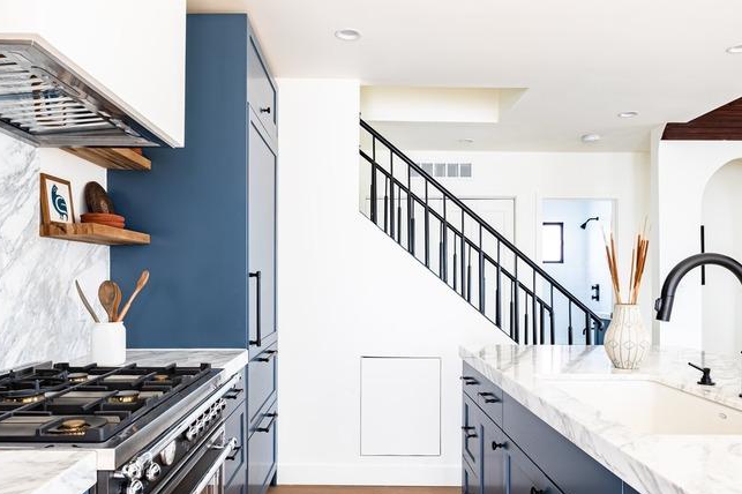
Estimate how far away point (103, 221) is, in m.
2.59
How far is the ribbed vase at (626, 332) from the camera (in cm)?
220.9
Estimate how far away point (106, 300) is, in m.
2.44
